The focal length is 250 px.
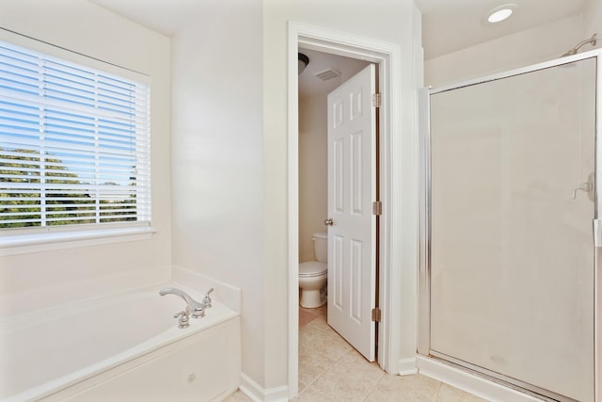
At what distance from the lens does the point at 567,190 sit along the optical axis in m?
1.32

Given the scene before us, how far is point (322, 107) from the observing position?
3.11 meters

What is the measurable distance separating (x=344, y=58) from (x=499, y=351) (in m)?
2.38

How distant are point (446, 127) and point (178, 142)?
2.01 m

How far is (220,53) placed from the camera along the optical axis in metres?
1.70

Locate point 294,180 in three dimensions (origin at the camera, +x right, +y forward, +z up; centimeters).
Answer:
(-3, 144, 12)

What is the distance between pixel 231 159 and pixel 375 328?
1513 millimetres

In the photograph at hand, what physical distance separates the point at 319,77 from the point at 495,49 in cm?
148

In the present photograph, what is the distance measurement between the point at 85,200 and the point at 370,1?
2335 millimetres

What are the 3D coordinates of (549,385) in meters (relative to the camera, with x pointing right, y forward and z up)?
(1.33, 1.35, -0.98)

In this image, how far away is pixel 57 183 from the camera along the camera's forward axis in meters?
1.71

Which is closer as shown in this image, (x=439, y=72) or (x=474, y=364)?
(x=474, y=364)

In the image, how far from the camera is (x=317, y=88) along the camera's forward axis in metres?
2.91

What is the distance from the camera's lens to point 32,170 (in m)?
1.60

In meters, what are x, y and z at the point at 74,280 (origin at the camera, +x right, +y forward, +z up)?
(-1.56, 1.75, -0.55)

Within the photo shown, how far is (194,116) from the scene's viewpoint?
1936mm

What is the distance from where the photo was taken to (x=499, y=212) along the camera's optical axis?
1506 millimetres

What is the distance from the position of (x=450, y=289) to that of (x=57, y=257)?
2.60m

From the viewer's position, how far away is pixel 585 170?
4.17 ft

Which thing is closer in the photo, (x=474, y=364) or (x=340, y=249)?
(x=474, y=364)
